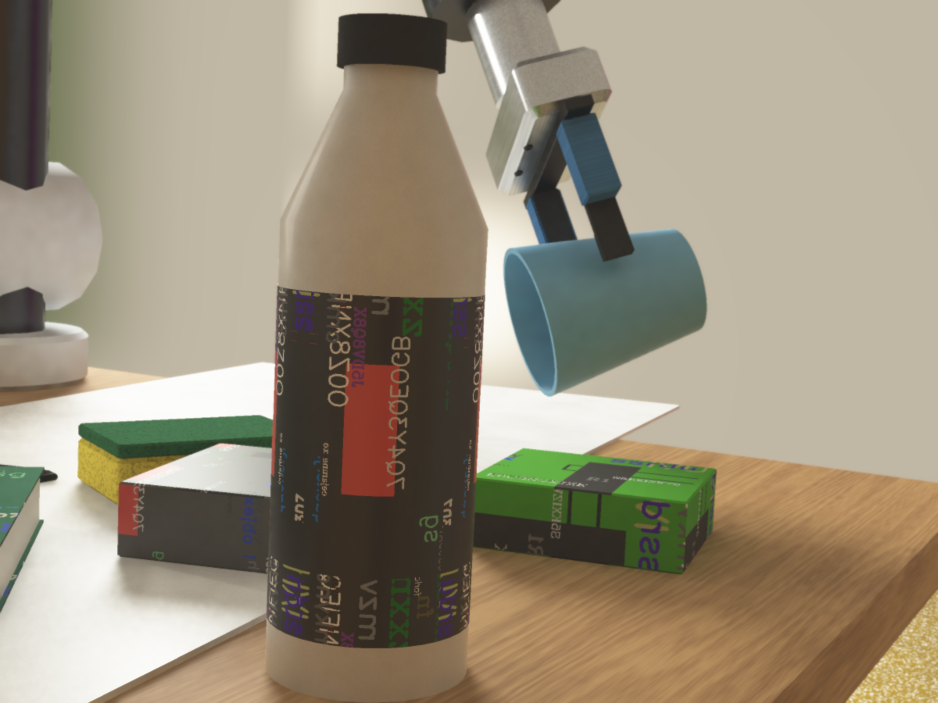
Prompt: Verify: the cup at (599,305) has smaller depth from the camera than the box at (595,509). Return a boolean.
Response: false

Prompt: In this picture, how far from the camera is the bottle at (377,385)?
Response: I'd estimate 34.8 centimeters.

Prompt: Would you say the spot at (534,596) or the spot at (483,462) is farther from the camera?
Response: I think the spot at (483,462).

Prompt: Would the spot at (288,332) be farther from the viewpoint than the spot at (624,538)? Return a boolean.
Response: false

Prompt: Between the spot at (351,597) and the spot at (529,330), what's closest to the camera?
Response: The spot at (351,597) is closest.

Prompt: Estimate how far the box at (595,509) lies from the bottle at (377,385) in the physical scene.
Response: The distance is about 18.3 centimeters.

